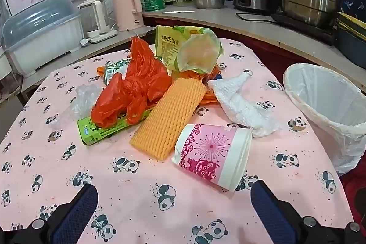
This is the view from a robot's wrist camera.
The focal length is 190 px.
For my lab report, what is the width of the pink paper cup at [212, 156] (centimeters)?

Just about 8.7 cm.

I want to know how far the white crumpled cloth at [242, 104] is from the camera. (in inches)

Depth: 10.3 in.

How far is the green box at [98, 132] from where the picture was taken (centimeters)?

Looks like 27.5 cm.

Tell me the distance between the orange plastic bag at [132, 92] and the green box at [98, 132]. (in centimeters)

It comes to 8.0 cm.

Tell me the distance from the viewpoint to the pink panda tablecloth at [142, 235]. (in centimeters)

Close to 17.8 cm.

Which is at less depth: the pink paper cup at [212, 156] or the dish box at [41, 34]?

The pink paper cup, I think.

